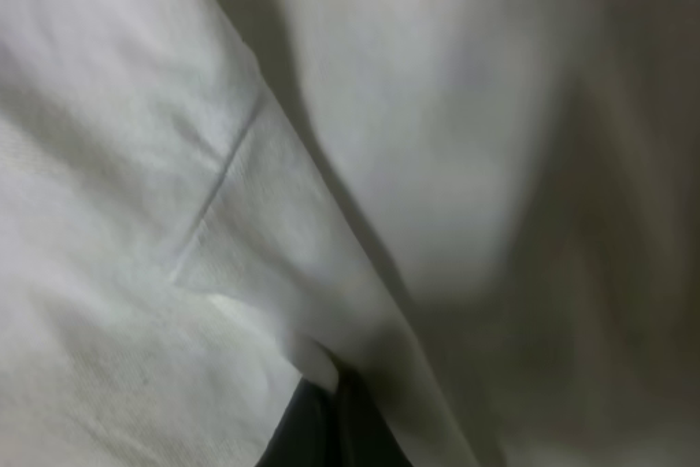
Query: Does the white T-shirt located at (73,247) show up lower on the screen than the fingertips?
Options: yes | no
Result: no
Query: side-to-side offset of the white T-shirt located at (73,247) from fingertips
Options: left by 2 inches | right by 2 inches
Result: left by 2 inches
